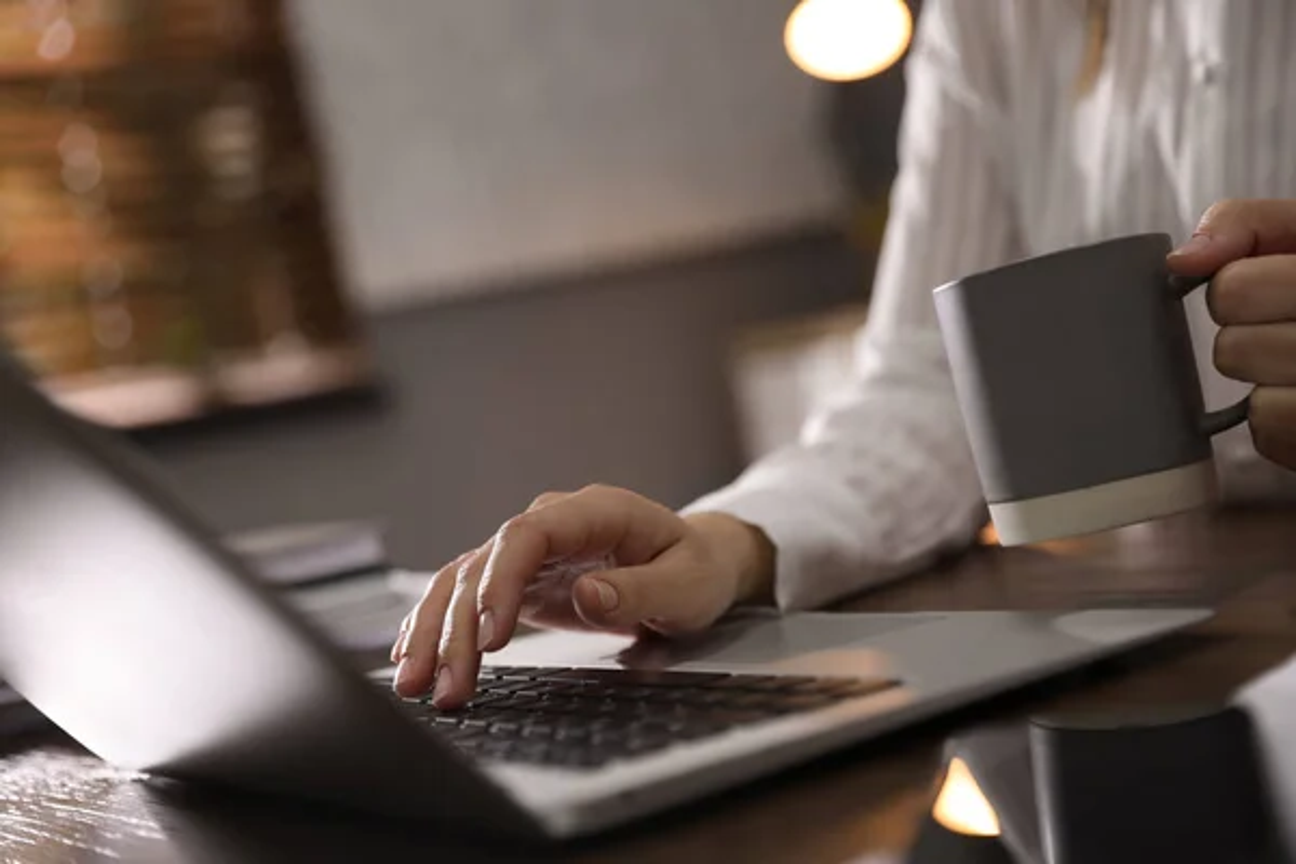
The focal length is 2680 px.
Q: how wide would u say the gray ceramic mug is
Report lengths in mm.
A: 80
Q: Give me the range from the camera to the gray ceramic mug. Report lengths in mm.
A: 906
